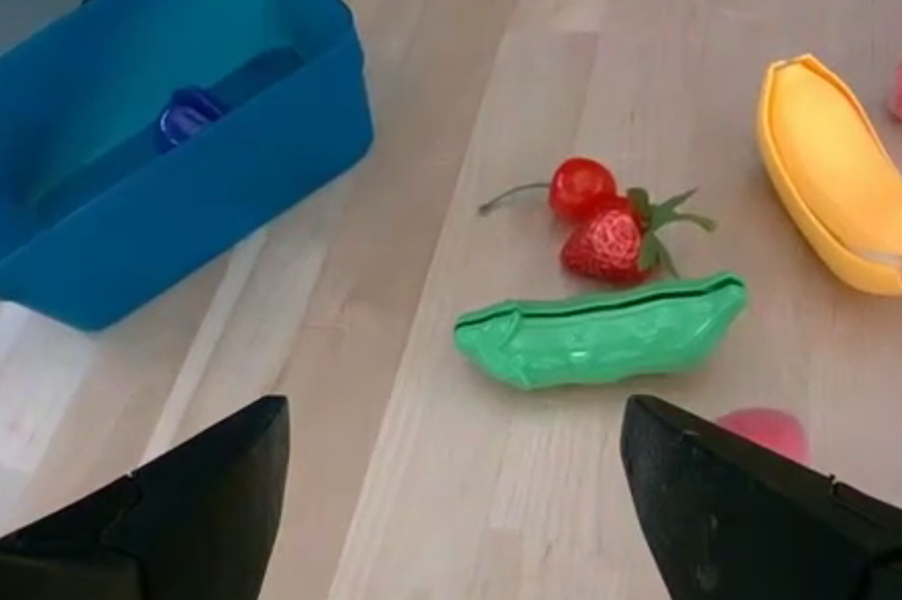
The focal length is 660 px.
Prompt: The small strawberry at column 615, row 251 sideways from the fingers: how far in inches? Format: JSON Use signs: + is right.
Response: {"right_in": 2.6}

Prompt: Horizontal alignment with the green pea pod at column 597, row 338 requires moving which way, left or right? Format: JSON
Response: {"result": "right"}

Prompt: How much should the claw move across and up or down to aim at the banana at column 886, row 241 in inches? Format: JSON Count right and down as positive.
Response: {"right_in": 5.3, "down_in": -0.4}

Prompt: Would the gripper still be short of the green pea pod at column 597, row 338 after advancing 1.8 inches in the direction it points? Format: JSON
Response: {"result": true}

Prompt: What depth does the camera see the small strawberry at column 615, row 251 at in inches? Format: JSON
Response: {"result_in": 9.0}

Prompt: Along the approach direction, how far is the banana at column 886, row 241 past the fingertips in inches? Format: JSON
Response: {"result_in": 3.7}

